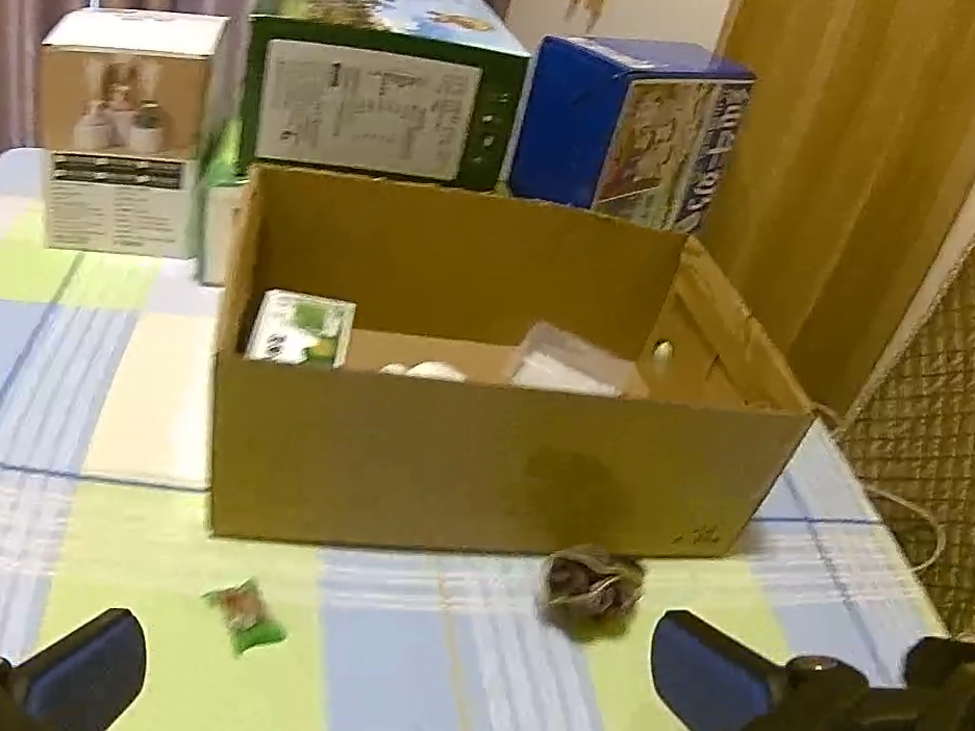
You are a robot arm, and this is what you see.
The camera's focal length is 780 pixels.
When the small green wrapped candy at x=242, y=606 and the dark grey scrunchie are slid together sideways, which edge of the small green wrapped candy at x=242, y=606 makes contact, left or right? Right.
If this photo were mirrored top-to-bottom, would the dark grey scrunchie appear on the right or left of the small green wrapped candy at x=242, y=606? Right.
